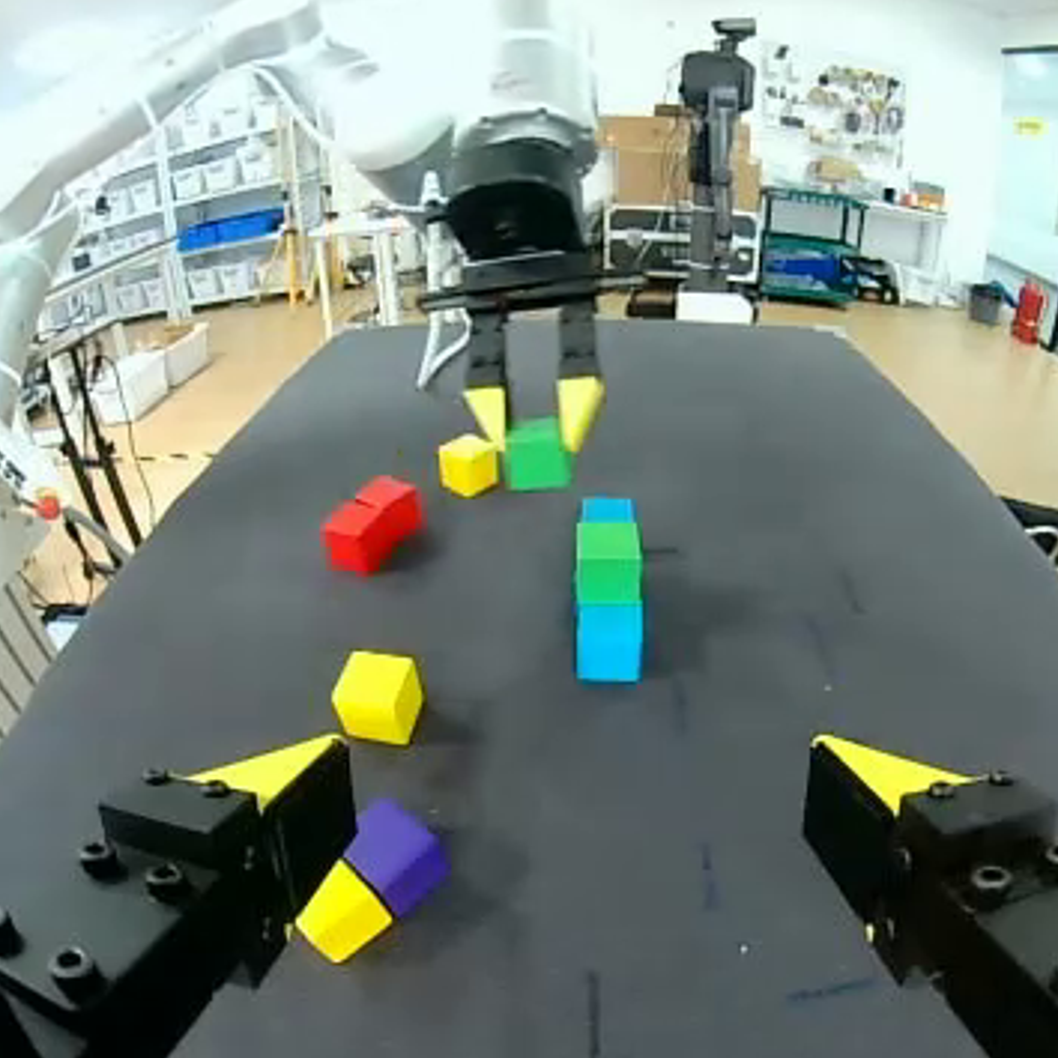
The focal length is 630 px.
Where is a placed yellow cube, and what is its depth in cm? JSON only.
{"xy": [467, 458], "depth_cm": 43.1}
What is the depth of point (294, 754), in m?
0.096
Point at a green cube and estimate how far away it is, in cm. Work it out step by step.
Position in the image: (605, 545)
Endpoints: (609, 524), (609, 605)
Apparent size = 605 - 524 = 81 px
Real size ≈ 3.9 cm
Distance from the camera = focal length × real size / apparent size = 630 × 3.9 / 81 = 30.3 cm
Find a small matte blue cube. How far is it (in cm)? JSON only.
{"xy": [605, 629], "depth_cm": 29.5}
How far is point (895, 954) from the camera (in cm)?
6.7
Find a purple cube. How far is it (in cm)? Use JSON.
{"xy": [398, 859], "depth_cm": 19.2}
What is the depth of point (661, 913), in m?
0.206
